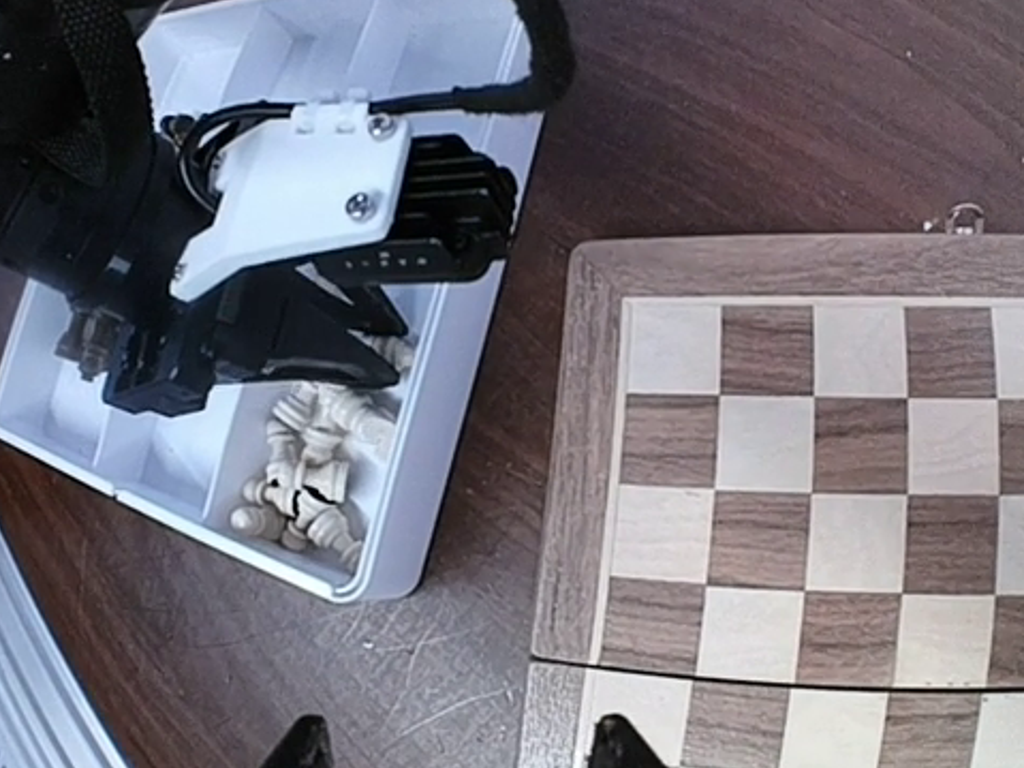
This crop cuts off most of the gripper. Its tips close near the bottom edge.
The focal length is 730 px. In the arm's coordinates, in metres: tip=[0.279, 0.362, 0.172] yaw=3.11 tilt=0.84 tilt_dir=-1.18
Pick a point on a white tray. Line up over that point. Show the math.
White tray: pixel (426, 28)
Where the gripper would land: (639, 666)
Error right in the image ≈ -0.078 m
Error up in the image ≈ 0.293 m
Image right, in the arm's axes = (cos(yaw), sin(yaw)) = (cos(3.11), sin(3.11)) = (-1.000, 0.032)
Image up, in the arm's axes = (-sin(yaw), cos(yaw)) = (-0.032, -1.000)
Move = error right · image right + error up · image up = -0.078 · (-1.000, 0.032) + 0.293 · (-0.032, -1.000) = (0.069, -0.295) m
Goal = tip + move = (0.279, 0.362) + (0.069, -0.295) = (0.348, 0.067) m
Length of the move = √(0.069² + (-0.295)²) = 0.303 m
Lined up before moving (within 0.02 m)? 0.303 ≥ 0.02, so no
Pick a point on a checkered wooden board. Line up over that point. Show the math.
Checkered wooden board: pixel (869, 488)
Where the gripper would land: (639, 666)
Error right in the image ≈ 0.075 m
Error up in the image ≈ 0.047 m
Image right, in the arm's axes = (cos(yaw), sin(yaw)) = (cos(3.11), sin(3.11)) = (-1.000, 0.032)
Image up, in the arm's axes = (-sin(yaw), cos(yaw)) = (-0.032, -1.000)
Move = error right · image right + error up · image up = 0.075 · (-1.000, 0.032) + 0.047 · (-0.032, -1.000) = (-0.077, -0.045) m
Goal = tip + move = (0.279, 0.362) + (-0.077, -0.045) = (0.202, 0.317) m
Length of the move = √((-0.077)² + (-0.045)²) = 0.089 m
Lined up before moving (within 0.02 m)? 0.089 ≥ 0.02, so no
